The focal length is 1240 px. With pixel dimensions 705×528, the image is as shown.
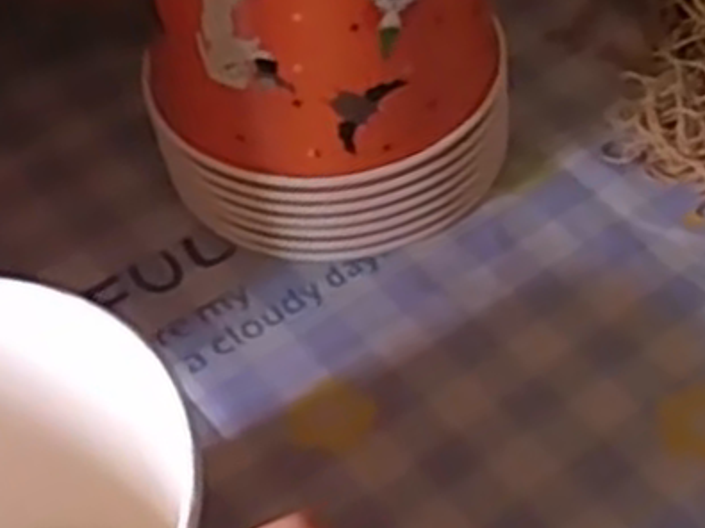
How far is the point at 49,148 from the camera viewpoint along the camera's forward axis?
0.64 metres

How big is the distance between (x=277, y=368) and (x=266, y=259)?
0.06 m

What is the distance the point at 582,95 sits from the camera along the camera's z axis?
2.067ft

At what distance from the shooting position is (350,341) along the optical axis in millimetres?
546

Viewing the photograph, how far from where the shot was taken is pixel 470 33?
53.1 cm

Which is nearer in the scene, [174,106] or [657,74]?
[174,106]

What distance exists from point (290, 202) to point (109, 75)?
153mm

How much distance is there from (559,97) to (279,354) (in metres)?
0.20

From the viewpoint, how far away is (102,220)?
1.998ft

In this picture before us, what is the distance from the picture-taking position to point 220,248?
23.17 inches

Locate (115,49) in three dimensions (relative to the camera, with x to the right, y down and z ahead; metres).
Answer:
(-0.119, -0.111, 0.664)

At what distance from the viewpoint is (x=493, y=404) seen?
514mm

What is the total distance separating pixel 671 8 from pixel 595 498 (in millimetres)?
281

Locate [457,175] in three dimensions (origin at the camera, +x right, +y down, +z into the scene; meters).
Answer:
(0.048, -0.041, 0.571)

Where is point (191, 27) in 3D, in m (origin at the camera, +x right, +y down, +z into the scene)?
(-0.062, -0.094, 0.505)

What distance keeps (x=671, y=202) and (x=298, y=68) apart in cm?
19.6

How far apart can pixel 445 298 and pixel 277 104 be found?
0.377 feet

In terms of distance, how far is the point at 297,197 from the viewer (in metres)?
0.56

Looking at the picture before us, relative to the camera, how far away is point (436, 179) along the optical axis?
55.8cm

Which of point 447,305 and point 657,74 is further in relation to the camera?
point 657,74
